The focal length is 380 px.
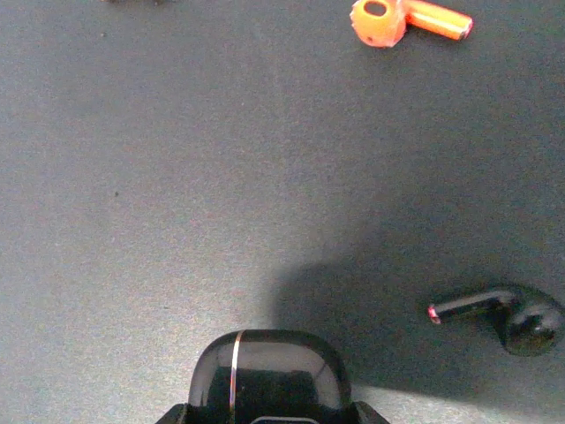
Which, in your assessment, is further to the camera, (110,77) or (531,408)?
(110,77)

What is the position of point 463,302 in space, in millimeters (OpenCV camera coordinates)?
(51, 25, 109)

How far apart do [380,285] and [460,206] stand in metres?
0.034

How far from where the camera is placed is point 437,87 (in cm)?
11.7

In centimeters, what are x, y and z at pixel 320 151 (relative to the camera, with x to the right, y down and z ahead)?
(1.2, -2.0, 12.8)

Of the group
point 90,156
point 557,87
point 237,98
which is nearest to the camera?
point 557,87

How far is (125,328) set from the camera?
15.5cm

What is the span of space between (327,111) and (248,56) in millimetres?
37

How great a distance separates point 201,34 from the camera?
0.143 metres

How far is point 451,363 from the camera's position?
0.115 metres

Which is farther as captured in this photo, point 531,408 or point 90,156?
point 90,156

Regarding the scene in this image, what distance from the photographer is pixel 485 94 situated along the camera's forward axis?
11.3 cm

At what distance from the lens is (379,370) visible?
0.401 feet

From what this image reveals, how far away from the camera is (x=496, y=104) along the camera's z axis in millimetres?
112

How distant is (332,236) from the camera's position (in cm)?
12.7

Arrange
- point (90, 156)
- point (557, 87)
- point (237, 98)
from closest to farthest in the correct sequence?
point (557, 87) → point (237, 98) → point (90, 156)

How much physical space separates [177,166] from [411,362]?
0.106 m

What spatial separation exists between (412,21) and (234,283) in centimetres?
10.2

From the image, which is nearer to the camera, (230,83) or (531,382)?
(531,382)

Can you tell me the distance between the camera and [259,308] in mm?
135

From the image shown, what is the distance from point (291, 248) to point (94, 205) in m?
0.090

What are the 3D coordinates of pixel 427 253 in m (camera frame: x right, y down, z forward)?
(0.044, 0.013, 0.118)

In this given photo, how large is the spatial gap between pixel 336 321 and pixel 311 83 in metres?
0.079
